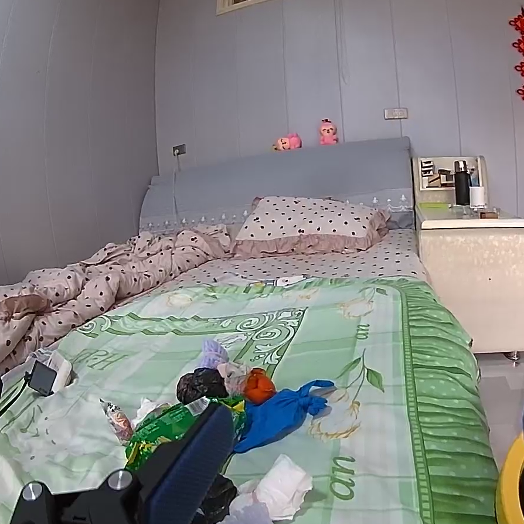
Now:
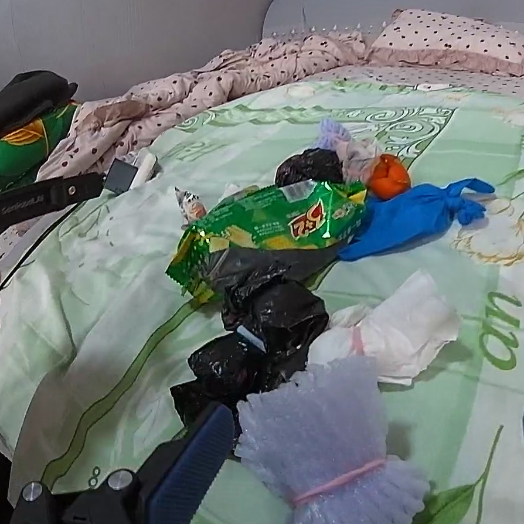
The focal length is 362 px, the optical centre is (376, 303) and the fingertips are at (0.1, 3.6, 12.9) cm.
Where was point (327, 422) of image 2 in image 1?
out of view
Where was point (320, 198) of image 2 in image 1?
[214, 410]
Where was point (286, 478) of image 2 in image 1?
out of view
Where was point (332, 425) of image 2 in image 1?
out of view
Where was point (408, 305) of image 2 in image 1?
[279, 476]
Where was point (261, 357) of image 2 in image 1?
[201, 517]
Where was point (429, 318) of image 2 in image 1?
[292, 481]
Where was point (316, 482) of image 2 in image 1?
out of view
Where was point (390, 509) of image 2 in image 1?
out of view
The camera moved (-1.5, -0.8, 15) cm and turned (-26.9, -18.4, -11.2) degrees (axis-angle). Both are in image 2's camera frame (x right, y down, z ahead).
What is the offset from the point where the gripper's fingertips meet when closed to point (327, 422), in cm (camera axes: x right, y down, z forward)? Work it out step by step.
Match in image 1: out of view, so can't triangulate
Depth ≈ 12.8 cm
Right of the camera ≈ -1.8 cm
Down from the camera ≈ 4.4 cm
Offset = (right, down, depth) - fingertips = (-1.8, 4.4, 12.8) - (0.1, 3.6, 12.9) = (-1.9, 0.8, -0.1) cm
Would closing now pinch that exact spot? yes
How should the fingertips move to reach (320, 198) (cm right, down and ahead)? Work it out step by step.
Match in image 1: (214, 410)
Lens distortion: too large to triangulate
Depth ≈ 31.6 cm
Right of the camera ≈ -5.0 cm
Down from the camera ≈ -9.5 cm
Offset = (right, down, depth) - fingertips = (-5.0, -9.5, 31.6) - (0.1, 3.6, 12.9) = (-5.1, -13.1, 18.7) cm
Would closing now pinch that exact spot? no
